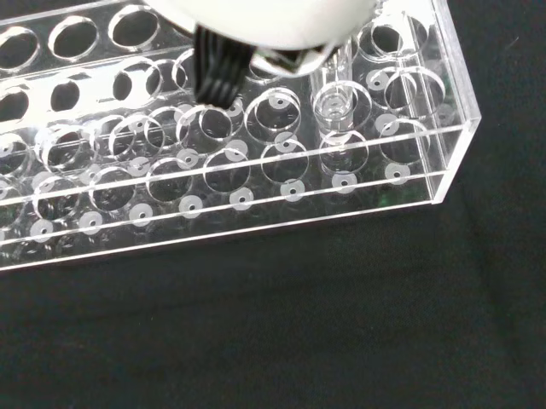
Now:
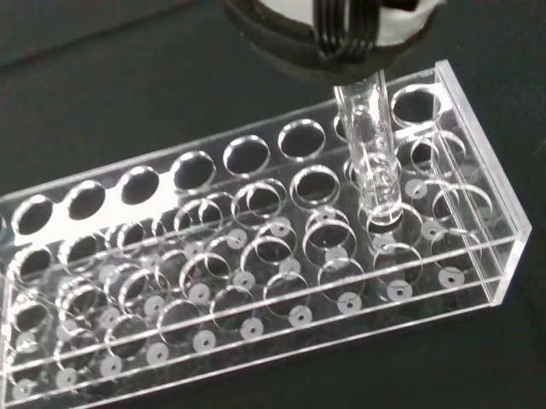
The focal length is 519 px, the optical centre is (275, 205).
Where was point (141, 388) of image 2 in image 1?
[73, 254]
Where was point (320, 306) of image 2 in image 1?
[263, 190]
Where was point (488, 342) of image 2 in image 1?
[422, 237]
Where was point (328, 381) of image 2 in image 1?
[262, 261]
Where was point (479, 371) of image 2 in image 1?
[410, 262]
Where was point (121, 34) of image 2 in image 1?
out of view
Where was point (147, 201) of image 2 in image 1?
[81, 54]
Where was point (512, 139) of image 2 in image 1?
[482, 36]
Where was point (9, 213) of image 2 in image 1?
out of view
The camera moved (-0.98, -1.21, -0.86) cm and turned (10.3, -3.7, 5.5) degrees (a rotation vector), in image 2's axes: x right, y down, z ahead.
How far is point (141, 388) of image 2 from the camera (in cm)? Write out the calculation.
In image 1: (73, 254)
Lens distortion: small
Without the rotation = (73, 254) rotated by (-10.3, 3.7, -5.5) degrees = (114, 367)
Shift in x = 114 - 141 = -27 px
Pixels from centre = 114 - 275 = -161 px
Depth = (focal length × move right - pixels from centre × move ahead) / shift = (519 × (-0.98) - (-161) × (-0.86)) / (-27) = (-508.62 - 138.46) / (-27) = -647.08 / (-27) = 24.0 cm
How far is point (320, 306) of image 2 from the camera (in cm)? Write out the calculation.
In image 1: (263, 190)
Lens distortion: small
Without the rotation = (263, 190) rotated by (-10.3, 3.7, -5.5) degrees = (300, 283)
Shift in y = 283 - 306 = -23 px
Pixels from centre = 283 - 205 = 78 px
Depth = (focal length × move down - pixels from centre × move ahead) / shift = (519 × (-1.21) - 78 × (-0.86)) / (-23) = (-627.99 - (-67.08)) / (-23) = -560.91 / (-23) = 24.4 cm
